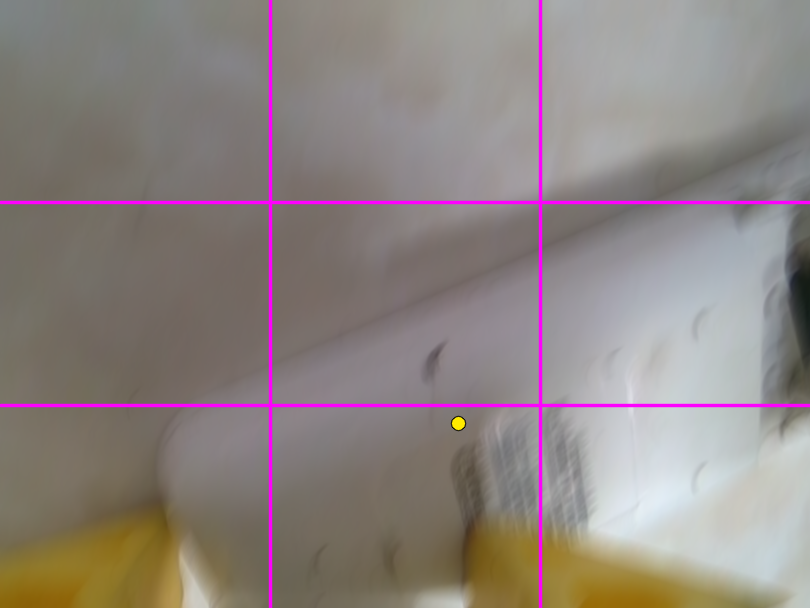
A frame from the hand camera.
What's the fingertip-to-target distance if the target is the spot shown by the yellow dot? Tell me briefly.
Approximately 0.029 metres.
